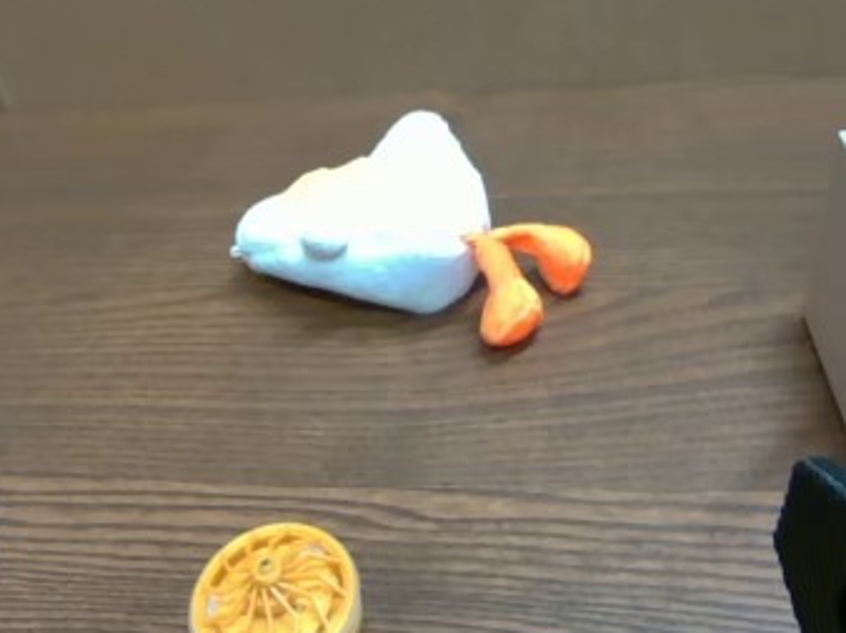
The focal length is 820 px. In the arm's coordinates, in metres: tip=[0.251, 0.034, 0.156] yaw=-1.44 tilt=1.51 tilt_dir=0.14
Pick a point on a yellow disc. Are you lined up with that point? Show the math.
Yellow disc: at (279, 581)
Spot straight below the gripper: below the image
Error right in the image ≈ -0.047 m
Error up in the image ≈ 0.090 m
Image right, in the arm's axes = (cos(yaw), sin(yaw)) = (cos(-1.44), sin(-1.44)) = (0.130, -0.991)
Image up, in the arm's axes = (-sin(yaw), cos(yaw)) = (0.991, 0.130)
Move = error right * image right + error up * image up = -0.047 * (0.130, -0.991) + 0.090 * (0.991, 0.130) = (0.083, 0.058) m
New position = tip + move = (0.251, 0.034) + (0.083, 0.058) = (0.334, 0.092) m
Distance to move = sqrt(0.083^2 + 0.058^2) = 0.101 m
Lined up (within 0.02 m)? 0.101 >= 0.02, so no
